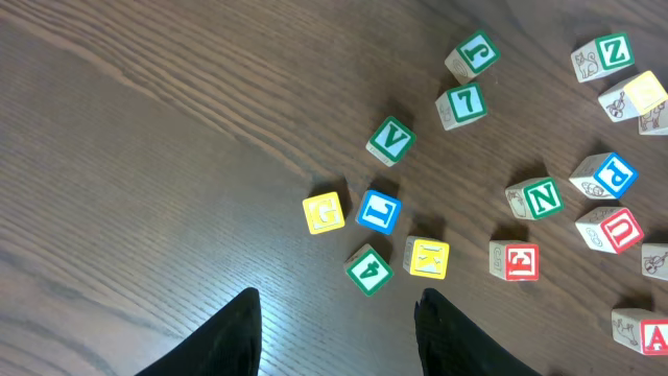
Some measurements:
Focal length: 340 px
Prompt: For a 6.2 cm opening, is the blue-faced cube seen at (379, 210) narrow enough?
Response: Yes

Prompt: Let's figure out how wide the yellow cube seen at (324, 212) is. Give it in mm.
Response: My estimate is 30 mm.

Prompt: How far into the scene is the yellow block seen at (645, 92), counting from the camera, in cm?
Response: Maybe 29.3 cm.

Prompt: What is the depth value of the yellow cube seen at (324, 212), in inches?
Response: Around 11.2 in.

